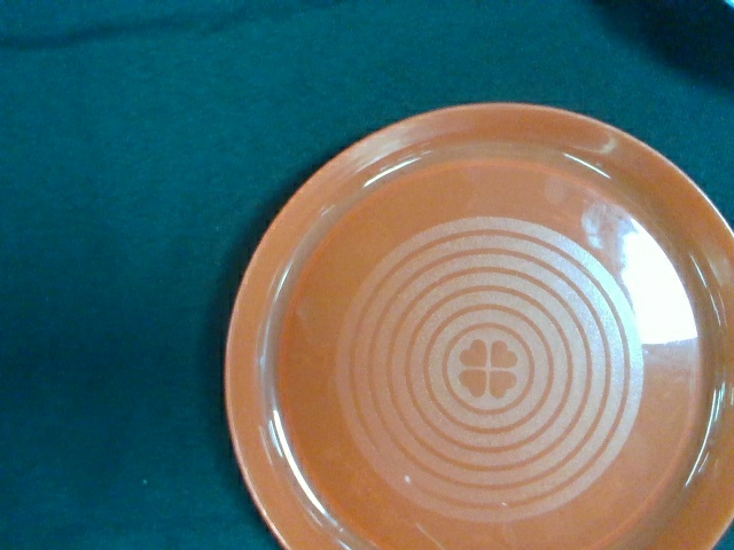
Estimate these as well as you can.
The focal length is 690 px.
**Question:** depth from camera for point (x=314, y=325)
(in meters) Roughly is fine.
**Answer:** 0.25 m.

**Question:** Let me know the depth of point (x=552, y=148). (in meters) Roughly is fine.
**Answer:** 0.25 m.

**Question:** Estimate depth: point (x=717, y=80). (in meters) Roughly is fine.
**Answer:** 0.25 m.

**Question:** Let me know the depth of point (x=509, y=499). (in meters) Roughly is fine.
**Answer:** 0.25 m.

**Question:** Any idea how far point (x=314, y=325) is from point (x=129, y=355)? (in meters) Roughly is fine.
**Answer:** 0.07 m.

